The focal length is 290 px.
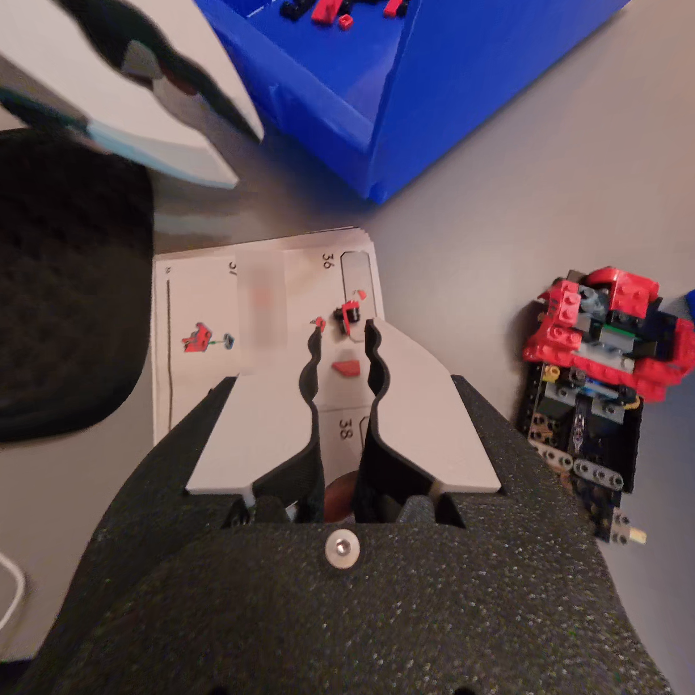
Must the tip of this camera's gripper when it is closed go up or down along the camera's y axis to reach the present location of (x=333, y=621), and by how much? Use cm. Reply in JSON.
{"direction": "down", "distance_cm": 4.9}

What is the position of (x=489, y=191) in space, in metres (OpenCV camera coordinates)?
(0.090, -0.099, 0.186)

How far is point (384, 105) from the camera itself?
103mm

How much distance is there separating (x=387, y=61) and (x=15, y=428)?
0.306 m

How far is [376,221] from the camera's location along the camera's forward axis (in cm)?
18.1

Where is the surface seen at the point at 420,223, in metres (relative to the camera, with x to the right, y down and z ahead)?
(0.045, -0.077, 0.181)

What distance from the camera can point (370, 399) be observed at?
0.157 m

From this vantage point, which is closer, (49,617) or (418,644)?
(418,644)

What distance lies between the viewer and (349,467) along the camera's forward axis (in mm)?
149

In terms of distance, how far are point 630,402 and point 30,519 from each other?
0.301m

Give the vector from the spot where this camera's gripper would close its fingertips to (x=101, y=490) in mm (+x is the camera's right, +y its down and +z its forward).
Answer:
(-124, 83, 5)

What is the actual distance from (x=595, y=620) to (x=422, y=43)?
147 millimetres

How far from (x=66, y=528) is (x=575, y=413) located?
10.30 inches

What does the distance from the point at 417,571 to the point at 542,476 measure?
0.123 feet

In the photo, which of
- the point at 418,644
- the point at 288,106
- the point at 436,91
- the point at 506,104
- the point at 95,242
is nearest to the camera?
the point at 418,644

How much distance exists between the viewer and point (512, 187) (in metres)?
0.186

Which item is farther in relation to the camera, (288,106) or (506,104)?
(506,104)

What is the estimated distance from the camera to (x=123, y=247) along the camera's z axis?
163 mm

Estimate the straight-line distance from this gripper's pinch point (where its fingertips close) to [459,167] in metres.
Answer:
0.138

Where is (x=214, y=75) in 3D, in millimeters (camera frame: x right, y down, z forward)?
(-59, -120, 129)

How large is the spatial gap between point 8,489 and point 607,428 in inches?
12.13

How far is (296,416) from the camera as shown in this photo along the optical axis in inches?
3.13

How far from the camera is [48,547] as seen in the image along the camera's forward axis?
14.3cm

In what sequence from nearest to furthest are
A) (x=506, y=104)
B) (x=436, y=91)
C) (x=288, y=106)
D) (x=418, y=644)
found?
(x=418, y=644)
(x=436, y=91)
(x=288, y=106)
(x=506, y=104)

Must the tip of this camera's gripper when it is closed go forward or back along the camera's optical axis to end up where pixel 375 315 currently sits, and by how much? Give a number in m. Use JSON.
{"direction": "forward", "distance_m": 0.024}

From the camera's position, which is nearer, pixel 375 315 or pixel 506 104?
pixel 375 315

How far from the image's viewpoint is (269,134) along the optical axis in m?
0.195
